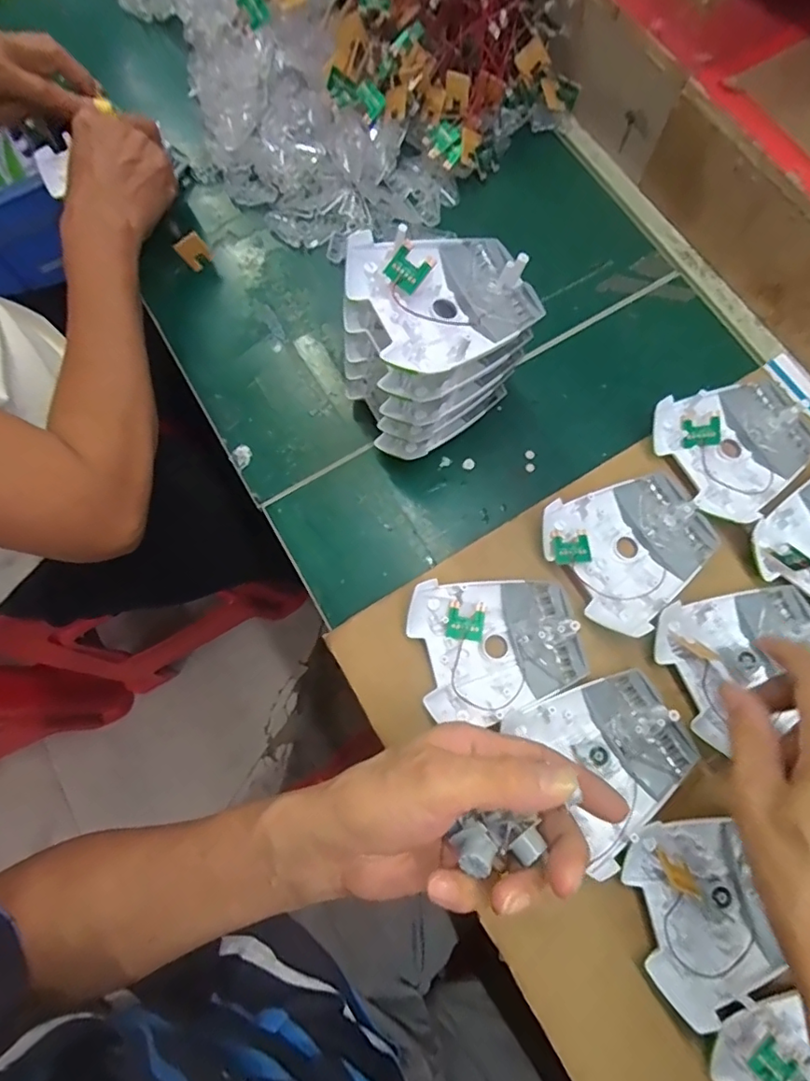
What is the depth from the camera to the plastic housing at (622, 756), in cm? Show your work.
Edges: (513, 712), (613, 876)
Actual size across the line of sight: about 12.0 cm
Size in the image = sqrt((613 - 513)^2 + (876 - 712)^2) = 192 px
Focal length: about 540 px
Distance from the camera = focal length * actual size / size in the image = 540 * 12.0 / 192 = 33.8 cm
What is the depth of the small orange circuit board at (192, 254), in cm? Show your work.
Edges: (181, 237), (206, 265)
Actual size across the line of sight: about 3.2 cm
Size in the image = sqrt((206 - 181)^2 + (265 - 237)^2) = 38 px
Distance from the camera = focal length * actual size / size in the image = 540 * 3.2 / 38 = 45.5 cm
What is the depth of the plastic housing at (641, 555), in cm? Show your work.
Edges: (556, 499), (650, 632)
Actual size across the line of sight: about 11.5 cm
Size in the image = sqrt((650 - 556)^2 + (632 - 499)^2) = 163 px
Distance from the camera = focal length * actual size / size in the image = 540 * 11.5 / 163 = 38.1 cm
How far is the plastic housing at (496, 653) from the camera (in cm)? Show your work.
Edges: (405, 627), (580, 627)
Actual size across the line of sight: about 11.7 cm
Size in the image = 580 - 405 = 175 px
Distance from the camera = focal length * actual size / size in the image = 540 * 11.7 / 175 = 36.1 cm
